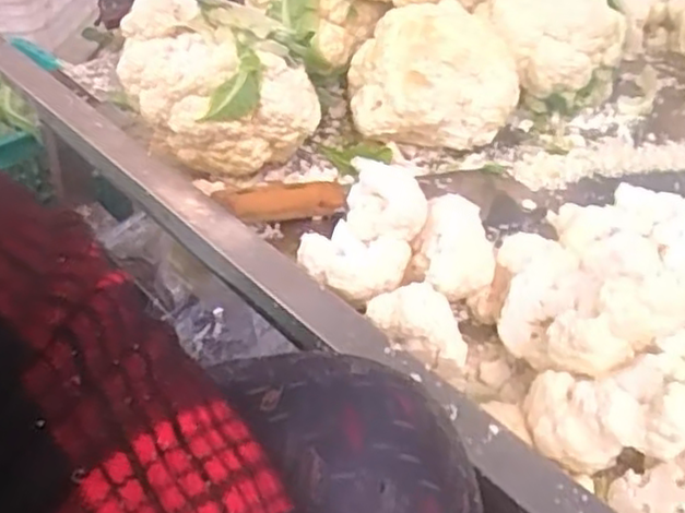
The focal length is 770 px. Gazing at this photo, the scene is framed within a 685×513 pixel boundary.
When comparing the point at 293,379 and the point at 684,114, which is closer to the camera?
the point at 293,379

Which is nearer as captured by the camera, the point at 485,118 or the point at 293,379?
the point at 293,379

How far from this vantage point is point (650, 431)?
41.6 cm

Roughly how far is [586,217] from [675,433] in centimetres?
22.6

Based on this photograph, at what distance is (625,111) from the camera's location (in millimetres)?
815

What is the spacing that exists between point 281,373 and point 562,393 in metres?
0.177

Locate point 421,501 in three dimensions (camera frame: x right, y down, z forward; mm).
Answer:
(34, 104, 344)

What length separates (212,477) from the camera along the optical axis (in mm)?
294

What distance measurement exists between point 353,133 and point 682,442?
19.13 inches

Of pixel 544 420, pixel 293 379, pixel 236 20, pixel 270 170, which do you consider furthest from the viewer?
pixel 270 170

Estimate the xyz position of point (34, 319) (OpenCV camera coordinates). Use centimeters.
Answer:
(-11.7, 2.3, 29.7)

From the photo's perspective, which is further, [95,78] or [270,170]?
[95,78]

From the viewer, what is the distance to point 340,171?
28.90 inches

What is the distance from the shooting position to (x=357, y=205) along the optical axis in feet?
1.853

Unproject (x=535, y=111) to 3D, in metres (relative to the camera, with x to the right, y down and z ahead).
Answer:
(0.205, -0.154, 0.797)

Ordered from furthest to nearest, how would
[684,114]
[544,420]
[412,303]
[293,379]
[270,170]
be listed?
[684,114] > [270,170] > [412,303] > [544,420] > [293,379]

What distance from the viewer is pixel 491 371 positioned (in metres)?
0.524

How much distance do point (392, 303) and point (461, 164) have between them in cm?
28.8

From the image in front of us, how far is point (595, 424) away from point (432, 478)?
0.423 ft

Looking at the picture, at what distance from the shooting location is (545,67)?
29.75 inches

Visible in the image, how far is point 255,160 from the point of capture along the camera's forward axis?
0.678 m

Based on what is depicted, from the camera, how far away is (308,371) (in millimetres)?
379

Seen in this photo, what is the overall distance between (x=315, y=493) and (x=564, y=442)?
6.82 inches
